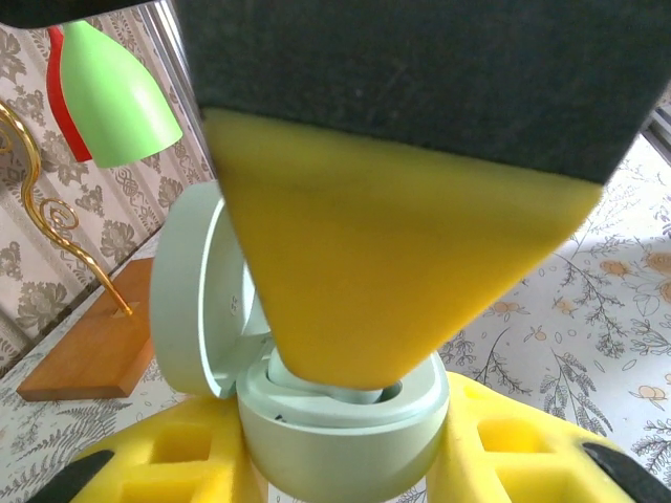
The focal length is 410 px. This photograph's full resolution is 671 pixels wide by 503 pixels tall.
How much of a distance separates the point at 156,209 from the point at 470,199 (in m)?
0.733

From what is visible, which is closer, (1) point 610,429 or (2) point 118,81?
(1) point 610,429

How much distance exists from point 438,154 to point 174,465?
2.22 inches

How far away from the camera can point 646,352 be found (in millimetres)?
283

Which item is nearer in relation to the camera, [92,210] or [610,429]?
[610,429]

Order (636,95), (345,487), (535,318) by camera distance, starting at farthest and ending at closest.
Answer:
1. (535,318)
2. (345,487)
3. (636,95)

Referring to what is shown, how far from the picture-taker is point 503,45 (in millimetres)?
31

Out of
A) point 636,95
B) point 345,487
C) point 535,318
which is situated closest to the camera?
point 636,95

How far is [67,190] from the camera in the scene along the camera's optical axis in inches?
21.34

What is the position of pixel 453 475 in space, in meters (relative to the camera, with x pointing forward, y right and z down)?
(0.061, 0.017, 0.034)

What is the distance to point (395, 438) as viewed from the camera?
6.0 centimetres

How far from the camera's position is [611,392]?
0.872 feet

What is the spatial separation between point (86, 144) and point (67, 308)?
27.6 centimetres

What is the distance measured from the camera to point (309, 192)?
0.034 metres

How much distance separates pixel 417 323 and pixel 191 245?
0.035 metres

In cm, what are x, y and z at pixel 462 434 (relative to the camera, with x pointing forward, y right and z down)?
(6.4, 1.9, 2.9)

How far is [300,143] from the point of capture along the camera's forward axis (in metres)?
0.033

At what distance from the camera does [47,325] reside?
1.665 feet

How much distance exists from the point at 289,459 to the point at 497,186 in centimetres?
5.2

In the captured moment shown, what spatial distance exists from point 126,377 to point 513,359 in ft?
1.099

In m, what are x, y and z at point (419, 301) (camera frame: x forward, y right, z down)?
(0.042, 0.008, 0.005)

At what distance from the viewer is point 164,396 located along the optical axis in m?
0.361

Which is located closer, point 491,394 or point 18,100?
point 491,394
